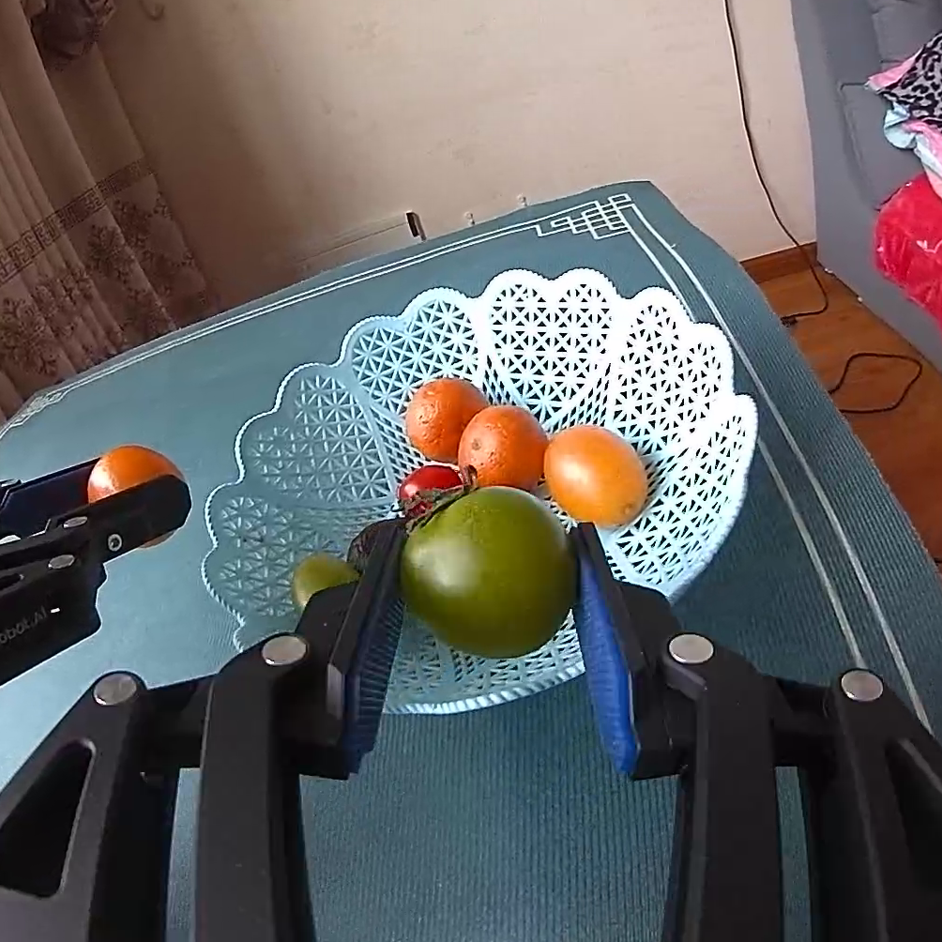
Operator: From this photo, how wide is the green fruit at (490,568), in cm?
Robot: I'd put it at 3.2 cm.
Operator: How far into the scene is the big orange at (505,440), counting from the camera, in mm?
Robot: It's about 228 mm away.
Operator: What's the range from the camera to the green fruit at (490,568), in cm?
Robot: The depth is 9.9 cm.
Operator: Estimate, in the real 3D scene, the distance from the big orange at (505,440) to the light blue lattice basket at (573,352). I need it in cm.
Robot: Somewhere around 7.0 cm.
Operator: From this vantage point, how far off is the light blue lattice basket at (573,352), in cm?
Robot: Roughly 27.5 cm.
